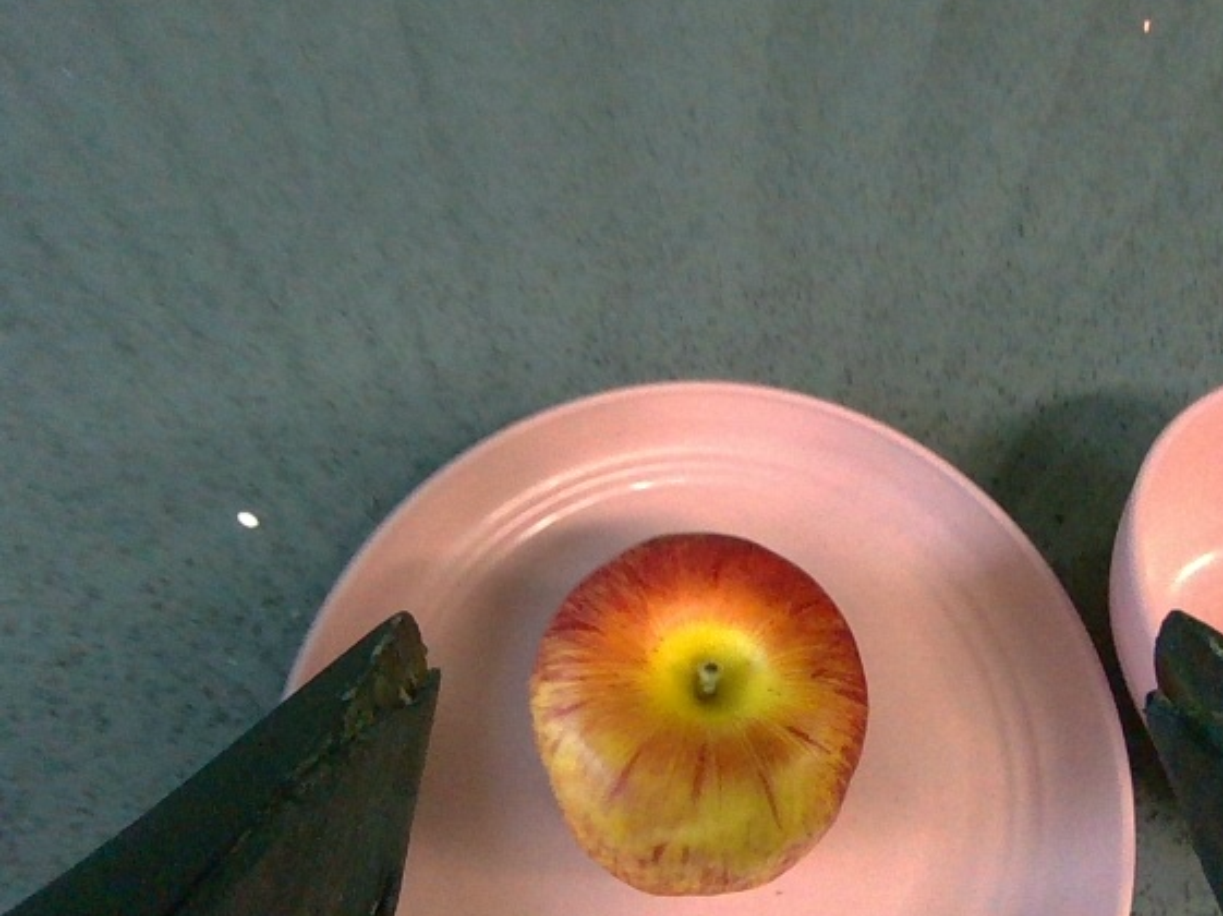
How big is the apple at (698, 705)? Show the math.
Real size: about 6.9 cm
Edges: (698, 533), (698, 893)
Size in pixels = 893 - 533 = 360 px
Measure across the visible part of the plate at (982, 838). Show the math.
Real size: about 19.3 cm
Edges: (295, 668), (1099, 668)
Size in pixels = 1099 - 295 = 804 px
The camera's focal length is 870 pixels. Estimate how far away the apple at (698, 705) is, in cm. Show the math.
Distance = focal length * real size / size in pixels = 870 * 6.9 / 360 = 16.7 cm
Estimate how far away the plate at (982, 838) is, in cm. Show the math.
Distance = focal length * real size / size in pixels = 870 * 19.3 / 804 = 20.9 cm
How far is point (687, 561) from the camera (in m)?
0.18
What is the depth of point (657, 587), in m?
0.18
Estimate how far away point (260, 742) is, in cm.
7.6
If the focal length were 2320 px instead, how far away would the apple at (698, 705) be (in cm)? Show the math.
Distance = focal length * real size / size in pixels = 2320 * 6.9 / 360 = 44.5 cm
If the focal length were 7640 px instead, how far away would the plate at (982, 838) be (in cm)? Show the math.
Distance = focal length * real size / size in pixels = 7640 * 19.3 / 804 = 183.4 cm
